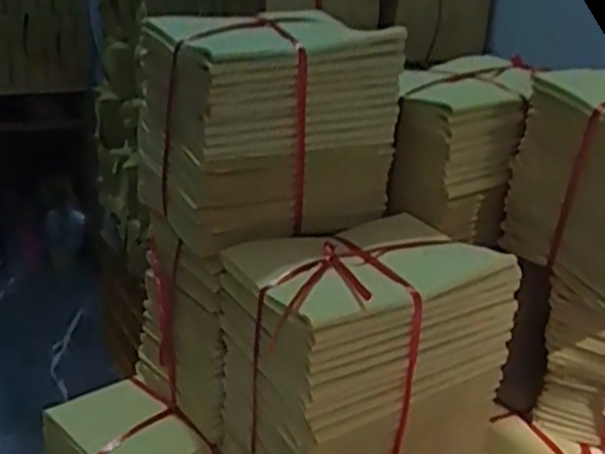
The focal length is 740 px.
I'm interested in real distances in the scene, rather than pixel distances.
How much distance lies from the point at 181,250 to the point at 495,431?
0.280 m

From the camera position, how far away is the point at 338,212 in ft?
1.829

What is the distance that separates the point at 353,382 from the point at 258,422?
0.286 feet

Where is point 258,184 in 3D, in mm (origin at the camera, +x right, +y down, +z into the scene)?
(-30, -29, 505)

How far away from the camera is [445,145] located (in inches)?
20.91

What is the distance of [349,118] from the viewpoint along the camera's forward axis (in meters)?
0.516

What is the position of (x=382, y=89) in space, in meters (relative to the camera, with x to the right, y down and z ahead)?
(0.056, -0.096, 0.520)

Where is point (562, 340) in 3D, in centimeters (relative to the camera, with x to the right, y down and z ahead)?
(19.8, 8.7, 56.8)

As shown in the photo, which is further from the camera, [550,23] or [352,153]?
[550,23]

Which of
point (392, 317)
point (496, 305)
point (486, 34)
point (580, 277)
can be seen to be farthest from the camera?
point (486, 34)

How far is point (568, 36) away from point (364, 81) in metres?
1.193

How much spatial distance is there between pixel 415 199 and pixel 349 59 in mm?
128

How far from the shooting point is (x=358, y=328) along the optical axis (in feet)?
1.402

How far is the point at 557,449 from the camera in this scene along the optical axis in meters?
0.601

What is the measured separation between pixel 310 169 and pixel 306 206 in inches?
1.18

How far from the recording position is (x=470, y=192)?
1.841 ft

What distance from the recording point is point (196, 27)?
19.34 inches

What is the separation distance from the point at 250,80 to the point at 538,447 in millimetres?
361

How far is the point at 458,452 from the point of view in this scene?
1.694 ft

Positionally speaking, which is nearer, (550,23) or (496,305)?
(496,305)

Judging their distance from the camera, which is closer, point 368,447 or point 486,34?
point 368,447

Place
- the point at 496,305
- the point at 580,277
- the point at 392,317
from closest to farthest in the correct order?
1. the point at 392,317
2. the point at 496,305
3. the point at 580,277

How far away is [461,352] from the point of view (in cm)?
48.3
